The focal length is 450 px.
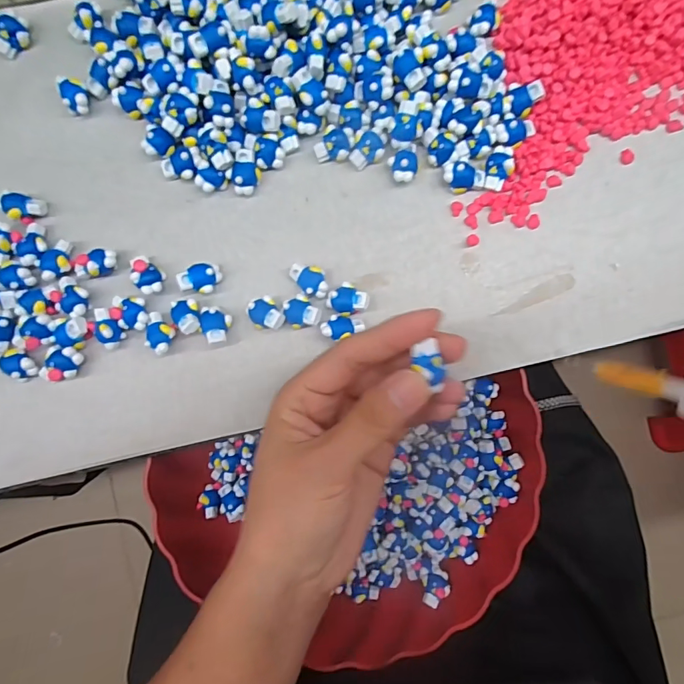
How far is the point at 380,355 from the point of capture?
0.17 m

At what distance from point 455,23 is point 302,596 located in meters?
0.30

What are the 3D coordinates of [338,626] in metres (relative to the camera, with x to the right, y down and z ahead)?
(-0.002, 0.180, 0.281)

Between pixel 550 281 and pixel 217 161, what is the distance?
18.4cm

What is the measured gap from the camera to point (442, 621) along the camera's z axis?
10.54 inches

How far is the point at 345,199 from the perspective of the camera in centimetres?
24.3

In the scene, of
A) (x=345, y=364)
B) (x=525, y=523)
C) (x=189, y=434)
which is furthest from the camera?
(x=525, y=523)

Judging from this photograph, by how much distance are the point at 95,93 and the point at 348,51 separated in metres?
0.14

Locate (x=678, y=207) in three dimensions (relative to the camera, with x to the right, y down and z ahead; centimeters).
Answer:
(18.0, -7.2, 23.7)

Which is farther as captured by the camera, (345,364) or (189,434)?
(189,434)

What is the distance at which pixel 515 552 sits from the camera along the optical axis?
0.27m

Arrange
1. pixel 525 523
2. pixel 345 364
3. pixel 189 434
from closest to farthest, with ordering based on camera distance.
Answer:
1. pixel 345 364
2. pixel 189 434
3. pixel 525 523

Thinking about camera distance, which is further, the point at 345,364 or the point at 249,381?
the point at 249,381

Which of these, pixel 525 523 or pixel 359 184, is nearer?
pixel 359 184

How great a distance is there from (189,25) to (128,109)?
5.3 cm

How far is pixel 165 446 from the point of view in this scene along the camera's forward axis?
0.776 ft

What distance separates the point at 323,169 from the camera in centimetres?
24.5

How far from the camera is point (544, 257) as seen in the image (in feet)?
0.78

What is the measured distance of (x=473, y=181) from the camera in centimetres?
23.7

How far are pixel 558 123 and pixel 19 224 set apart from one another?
289 millimetres

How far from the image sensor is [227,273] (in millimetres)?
241

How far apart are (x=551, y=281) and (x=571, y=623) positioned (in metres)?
0.23

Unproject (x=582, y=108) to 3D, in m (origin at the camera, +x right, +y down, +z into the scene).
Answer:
(0.130, -0.126, 0.241)
